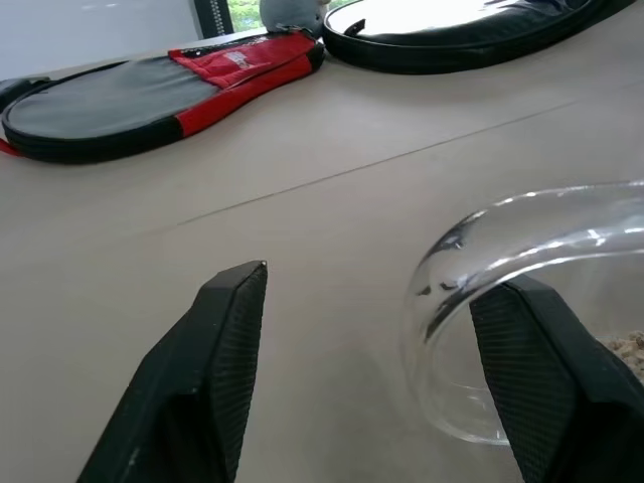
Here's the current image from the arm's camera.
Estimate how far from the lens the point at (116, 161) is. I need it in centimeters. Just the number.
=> 26.7
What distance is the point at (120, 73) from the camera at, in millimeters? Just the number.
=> 345
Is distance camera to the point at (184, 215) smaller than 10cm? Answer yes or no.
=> no
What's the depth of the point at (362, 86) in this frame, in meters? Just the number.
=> 0.331
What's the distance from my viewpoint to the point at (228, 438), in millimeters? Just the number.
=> 67
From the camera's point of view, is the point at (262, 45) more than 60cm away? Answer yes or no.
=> no
